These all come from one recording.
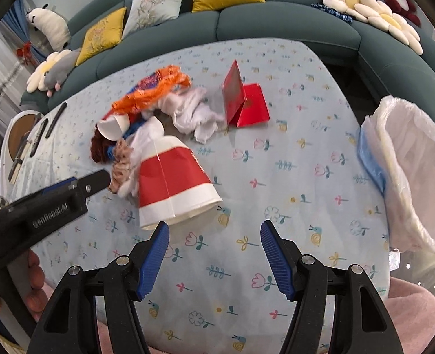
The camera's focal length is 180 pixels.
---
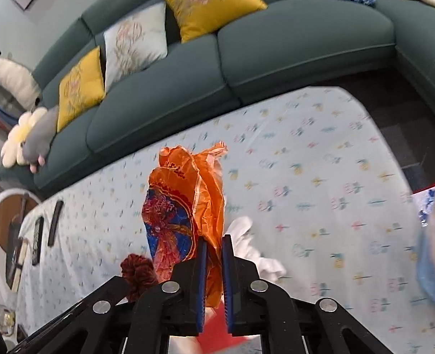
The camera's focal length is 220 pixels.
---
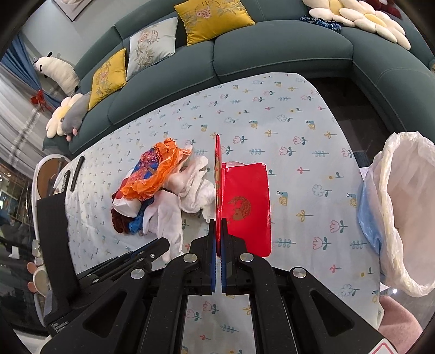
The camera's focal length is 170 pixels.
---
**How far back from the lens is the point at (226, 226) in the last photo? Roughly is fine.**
About 11 cm

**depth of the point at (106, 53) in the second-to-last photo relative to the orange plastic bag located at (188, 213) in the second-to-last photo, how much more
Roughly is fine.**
About 85 cm

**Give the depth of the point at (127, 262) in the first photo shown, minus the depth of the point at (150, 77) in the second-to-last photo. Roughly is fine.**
-77 cm

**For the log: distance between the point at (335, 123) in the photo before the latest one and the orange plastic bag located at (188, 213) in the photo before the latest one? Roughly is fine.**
About 29 cm

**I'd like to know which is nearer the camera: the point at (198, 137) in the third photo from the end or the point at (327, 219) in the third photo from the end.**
The point at (327, 219) in the third photo from the end

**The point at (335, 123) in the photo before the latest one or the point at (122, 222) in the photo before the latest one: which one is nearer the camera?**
The point at (335, 123) in the photo before the latest one

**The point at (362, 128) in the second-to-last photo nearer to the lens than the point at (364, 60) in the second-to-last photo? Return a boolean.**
True

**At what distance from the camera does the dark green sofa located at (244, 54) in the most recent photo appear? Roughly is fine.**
About 55 cm

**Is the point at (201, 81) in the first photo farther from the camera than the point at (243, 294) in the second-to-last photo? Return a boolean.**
True

